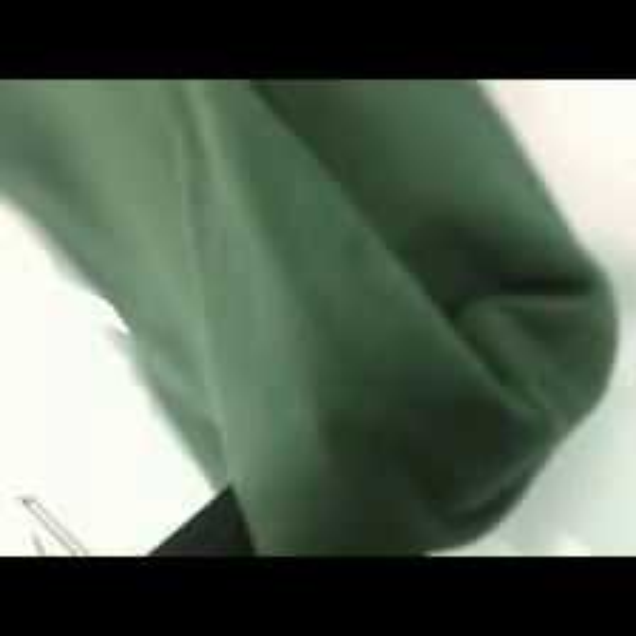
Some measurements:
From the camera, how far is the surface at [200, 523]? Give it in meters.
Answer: 0.15 meters
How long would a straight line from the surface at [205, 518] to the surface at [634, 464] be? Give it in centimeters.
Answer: 10 centimeters
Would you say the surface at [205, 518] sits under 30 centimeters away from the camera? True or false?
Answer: true
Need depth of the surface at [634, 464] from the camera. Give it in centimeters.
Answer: 16 centimeters
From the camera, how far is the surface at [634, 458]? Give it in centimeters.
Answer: 16 centimeters
